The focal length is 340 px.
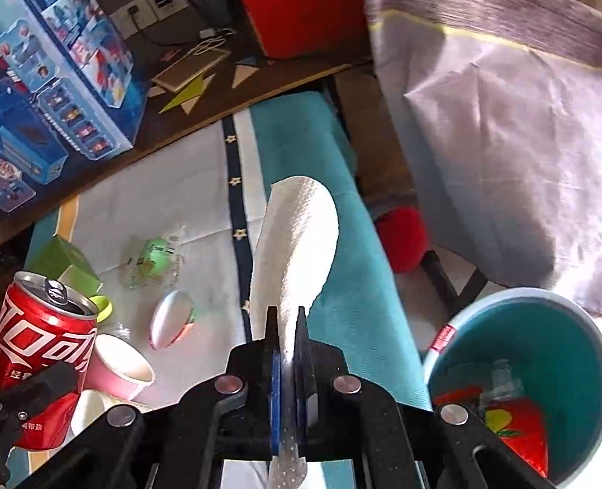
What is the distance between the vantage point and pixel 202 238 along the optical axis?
40.0 cm

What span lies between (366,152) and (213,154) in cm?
31.0

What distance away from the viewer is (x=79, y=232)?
48.9 centimetres

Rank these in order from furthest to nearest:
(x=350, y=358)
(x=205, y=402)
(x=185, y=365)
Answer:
(x=185, y=365) → (x=350, y=358) → (x=205, y=402)

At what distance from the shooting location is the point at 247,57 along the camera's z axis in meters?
0.57

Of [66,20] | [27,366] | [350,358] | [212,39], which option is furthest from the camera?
[212,39]

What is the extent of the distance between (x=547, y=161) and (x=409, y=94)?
22.0 centimetres

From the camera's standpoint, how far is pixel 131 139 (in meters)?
0.53

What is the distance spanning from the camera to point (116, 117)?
48.7 cm

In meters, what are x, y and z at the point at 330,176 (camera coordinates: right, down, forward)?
(0.035, -0.079, 0.393)

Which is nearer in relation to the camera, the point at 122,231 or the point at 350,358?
the point at 350,358

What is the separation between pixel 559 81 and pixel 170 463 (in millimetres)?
560

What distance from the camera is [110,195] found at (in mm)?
509

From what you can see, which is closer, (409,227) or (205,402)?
(205,402)

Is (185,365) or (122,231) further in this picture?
(122,231)

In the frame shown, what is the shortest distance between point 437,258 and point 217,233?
57.8 cm

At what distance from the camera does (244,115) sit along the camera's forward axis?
1.638ft

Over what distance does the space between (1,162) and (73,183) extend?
0.17 meters

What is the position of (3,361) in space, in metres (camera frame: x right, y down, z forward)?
(-0.148, 0.062, 0.117)

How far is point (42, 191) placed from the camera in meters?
0.54

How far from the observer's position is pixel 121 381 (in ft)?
0.89

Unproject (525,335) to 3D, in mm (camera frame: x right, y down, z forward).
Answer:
(284, 116, 357)

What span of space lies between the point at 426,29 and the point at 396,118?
159 millimetres
